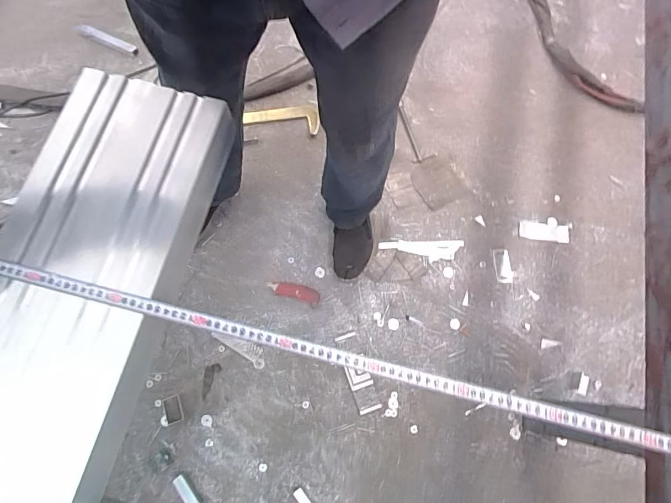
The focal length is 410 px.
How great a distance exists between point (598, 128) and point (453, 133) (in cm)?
46.3

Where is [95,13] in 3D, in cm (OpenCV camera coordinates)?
(-84.3, -83.7, 145.3)

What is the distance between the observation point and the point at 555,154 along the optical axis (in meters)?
1.293

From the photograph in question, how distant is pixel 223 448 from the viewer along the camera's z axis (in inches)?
40.13

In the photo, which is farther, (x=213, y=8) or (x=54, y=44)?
(x=54, y=44)

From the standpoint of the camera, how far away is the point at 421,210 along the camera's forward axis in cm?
122.0

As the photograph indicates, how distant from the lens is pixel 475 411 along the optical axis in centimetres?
106.6

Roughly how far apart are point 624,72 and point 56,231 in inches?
65.83

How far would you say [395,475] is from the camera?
1.032 m

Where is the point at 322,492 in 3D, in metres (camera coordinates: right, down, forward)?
(-0.031, 0.586, 1.003)

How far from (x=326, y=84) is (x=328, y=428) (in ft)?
2.683

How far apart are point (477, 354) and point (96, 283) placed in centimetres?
93.8

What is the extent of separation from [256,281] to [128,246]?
65.6 centimetres

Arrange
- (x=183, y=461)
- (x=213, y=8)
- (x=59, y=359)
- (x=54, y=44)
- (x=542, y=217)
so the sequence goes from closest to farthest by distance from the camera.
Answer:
(x=59, y=359) < (x=213, y=8) < (x=183, y=461) < (x=542, y=217) < (x=54, y=44)

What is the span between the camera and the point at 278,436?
1.036 meters

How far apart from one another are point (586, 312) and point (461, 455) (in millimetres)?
525

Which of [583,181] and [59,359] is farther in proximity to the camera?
[583,181]

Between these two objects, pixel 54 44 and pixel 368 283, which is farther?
pixel 54 44

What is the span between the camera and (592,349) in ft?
3.685

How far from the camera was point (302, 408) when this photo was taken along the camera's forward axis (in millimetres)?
1054

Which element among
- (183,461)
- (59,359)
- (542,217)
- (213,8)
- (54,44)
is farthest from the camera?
(54,44)

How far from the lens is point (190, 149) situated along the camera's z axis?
0.529m

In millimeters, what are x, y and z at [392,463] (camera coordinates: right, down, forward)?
(143, 533, 1038)
